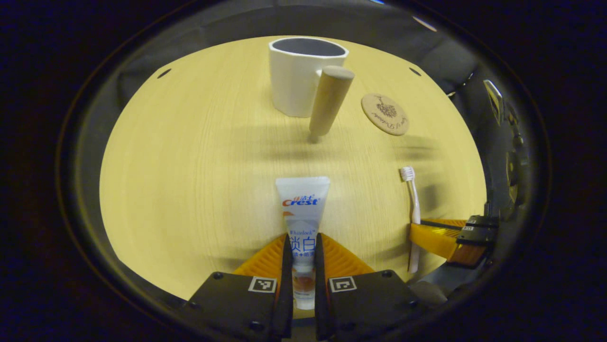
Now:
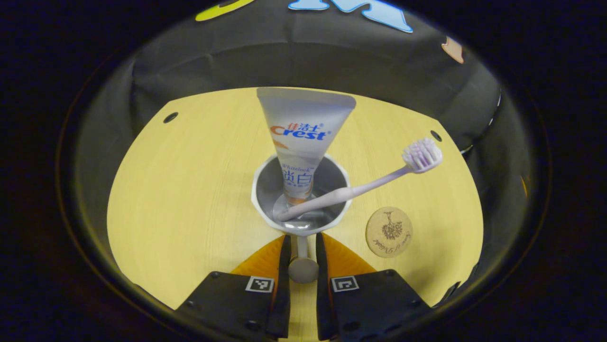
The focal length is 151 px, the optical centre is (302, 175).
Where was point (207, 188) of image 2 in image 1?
[209, 95]
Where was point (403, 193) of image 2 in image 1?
[391, 96]
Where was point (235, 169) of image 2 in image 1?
[236, 79]
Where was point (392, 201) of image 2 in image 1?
[382, 98]
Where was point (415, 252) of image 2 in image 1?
[420, 146]
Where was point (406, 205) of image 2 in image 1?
[396, 104]
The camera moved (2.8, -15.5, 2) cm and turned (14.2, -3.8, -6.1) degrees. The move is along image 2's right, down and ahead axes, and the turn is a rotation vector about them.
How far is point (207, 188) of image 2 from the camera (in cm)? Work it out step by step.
In image 1: (209, 95)
Lens distortion: too large to triangulate
Depth ≈ 23.4 cm
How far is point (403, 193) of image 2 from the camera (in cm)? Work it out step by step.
In image 1: (391, 96)
Lens distortion: too large to triangulate
Depth ≈ 26.4 cm
